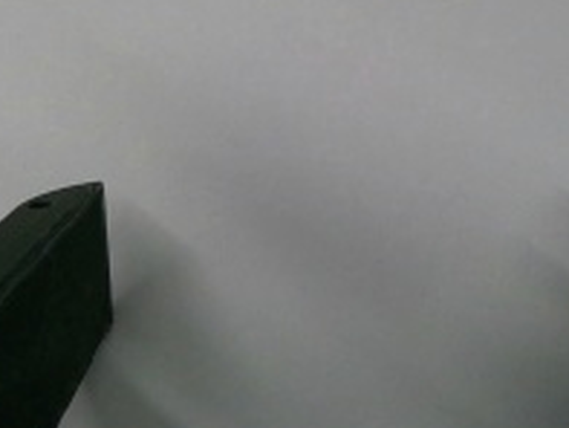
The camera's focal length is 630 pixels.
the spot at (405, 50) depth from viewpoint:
4.9 inches.
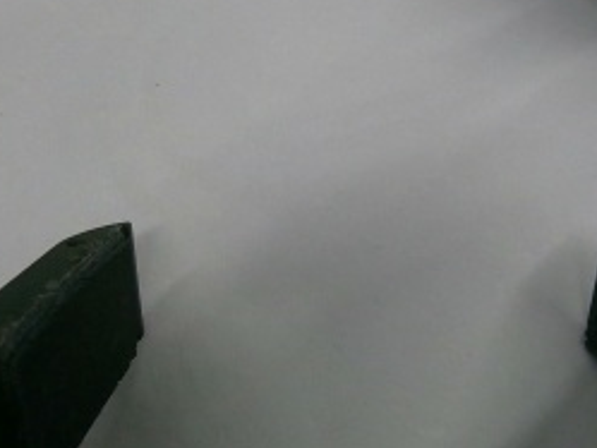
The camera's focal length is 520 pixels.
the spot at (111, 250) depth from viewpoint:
3.1 inches.
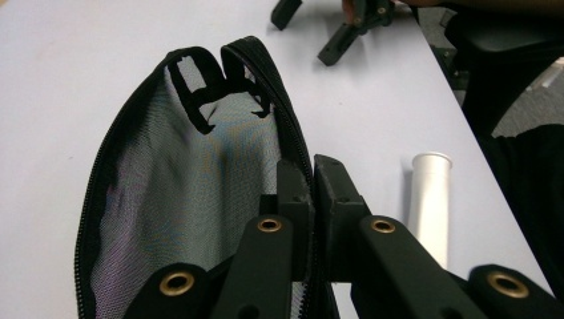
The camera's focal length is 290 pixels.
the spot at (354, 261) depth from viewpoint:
2.9 inches.
